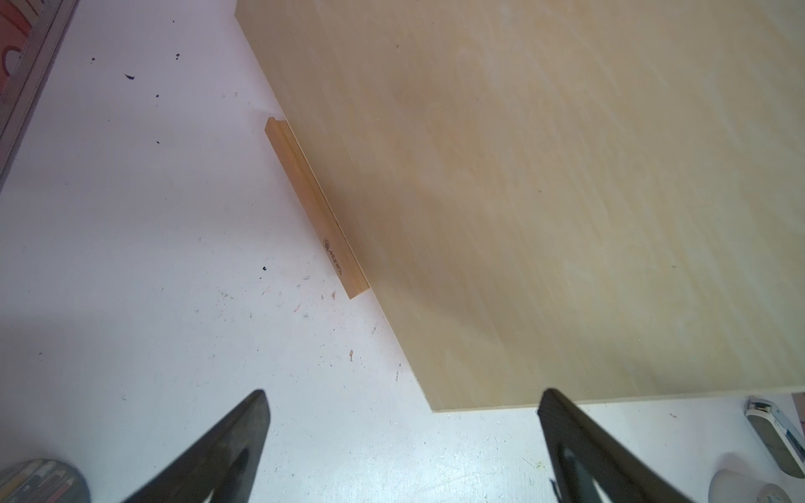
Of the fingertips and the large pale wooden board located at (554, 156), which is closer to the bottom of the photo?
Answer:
the fingertips
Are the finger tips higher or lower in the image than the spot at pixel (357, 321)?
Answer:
lower
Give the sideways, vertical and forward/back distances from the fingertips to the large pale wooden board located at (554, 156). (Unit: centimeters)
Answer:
right by 7.8 centimetres; up by 6.2 centimetres; forward by 8.7 centimetres
